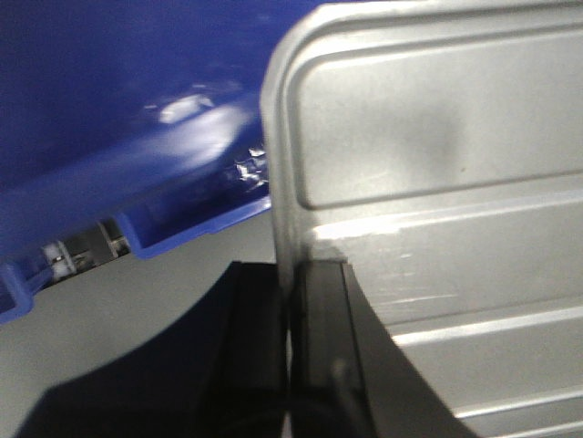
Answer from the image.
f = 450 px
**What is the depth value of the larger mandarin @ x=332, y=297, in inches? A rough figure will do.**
I'd need a view that shows the larger mandarin, and this one doesn't.

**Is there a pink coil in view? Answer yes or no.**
No.

**Find any tray and give the pixel.**
x=437, y=182

**how far away is the spot at x=354, y=128 from the camera in this shot
Measure in inches. A rough figure will do.**
Approximately 5 in.

**Checking: how far is the spot at x=86, y=212 from my camera right now, in inches? A rough figure will do.**
Approximately 4 in.

